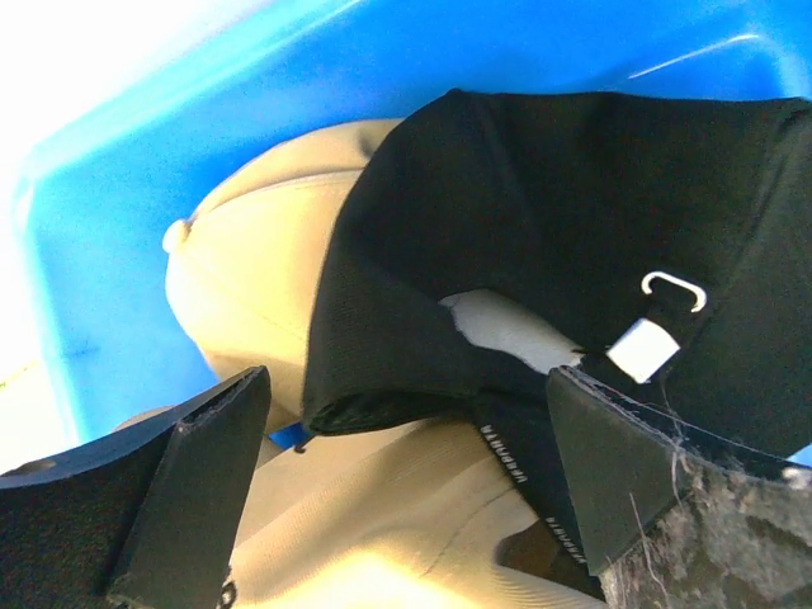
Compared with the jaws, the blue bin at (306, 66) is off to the left.
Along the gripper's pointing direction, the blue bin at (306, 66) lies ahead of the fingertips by 10.8 centimetres.
